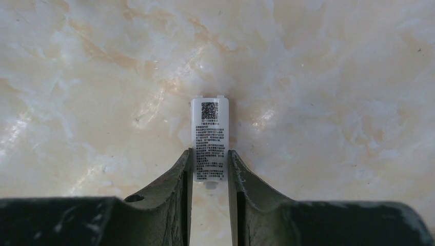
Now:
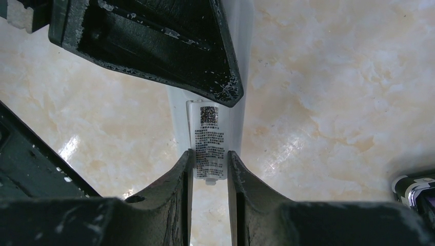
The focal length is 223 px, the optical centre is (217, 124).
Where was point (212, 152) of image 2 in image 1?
moved
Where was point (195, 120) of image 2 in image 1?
moved
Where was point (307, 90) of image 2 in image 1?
[262, 151]
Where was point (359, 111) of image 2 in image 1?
[333, 181]
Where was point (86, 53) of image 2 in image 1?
moved
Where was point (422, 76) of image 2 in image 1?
[425, 140]
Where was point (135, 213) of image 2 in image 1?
on the gripper
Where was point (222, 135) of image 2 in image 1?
moved
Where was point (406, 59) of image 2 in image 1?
[408, 116]
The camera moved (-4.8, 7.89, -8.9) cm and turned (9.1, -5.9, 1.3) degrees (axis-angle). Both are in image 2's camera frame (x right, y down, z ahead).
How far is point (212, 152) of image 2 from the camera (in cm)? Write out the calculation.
Match in image 1: it moved, so can't triangulate
Estimated depth ≈ 14.6 cm
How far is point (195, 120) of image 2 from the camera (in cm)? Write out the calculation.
Match in image 1: it moved, so can't triangulate
Estimated depth ≈ 14.0 cm
